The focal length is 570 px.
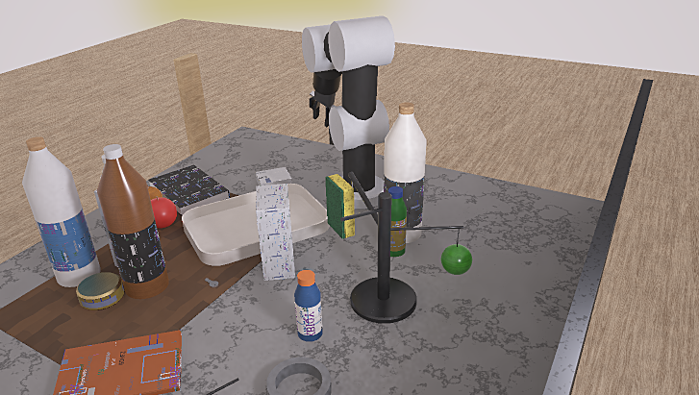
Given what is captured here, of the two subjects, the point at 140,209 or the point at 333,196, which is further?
the point at 333,196

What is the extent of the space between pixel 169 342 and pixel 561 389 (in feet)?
2.328

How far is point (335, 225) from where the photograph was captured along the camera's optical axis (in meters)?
1.157

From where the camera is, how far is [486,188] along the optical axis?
149.2cm

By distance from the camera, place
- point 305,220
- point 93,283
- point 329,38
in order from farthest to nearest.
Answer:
point 305,220, point 329,38, point 93,283

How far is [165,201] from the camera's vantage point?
1.330 metres

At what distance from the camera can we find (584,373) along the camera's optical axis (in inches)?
75.93

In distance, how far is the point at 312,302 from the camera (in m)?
0.972

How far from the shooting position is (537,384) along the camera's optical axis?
0.921m

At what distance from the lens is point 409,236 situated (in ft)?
4.177

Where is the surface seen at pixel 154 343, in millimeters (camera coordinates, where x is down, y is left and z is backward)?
(260, 348, -1000)

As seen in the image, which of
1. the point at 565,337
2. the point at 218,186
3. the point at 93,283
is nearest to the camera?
the point at 565,337

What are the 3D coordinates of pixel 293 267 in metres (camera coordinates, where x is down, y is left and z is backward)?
(0.144, 0.114, -1.159)

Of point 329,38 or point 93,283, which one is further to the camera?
point 329,38

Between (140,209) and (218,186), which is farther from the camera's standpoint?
(218,186)

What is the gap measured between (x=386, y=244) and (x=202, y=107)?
1.868 metres

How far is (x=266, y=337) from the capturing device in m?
1.024

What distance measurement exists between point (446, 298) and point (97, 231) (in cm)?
83.7

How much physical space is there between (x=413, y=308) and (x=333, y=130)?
0.509 meters

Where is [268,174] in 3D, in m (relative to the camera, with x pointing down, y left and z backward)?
(-0.062, 0.218, -1.532)

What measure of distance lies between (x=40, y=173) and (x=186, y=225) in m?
0.342

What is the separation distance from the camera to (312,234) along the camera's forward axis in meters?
1.304

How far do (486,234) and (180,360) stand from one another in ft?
2.373
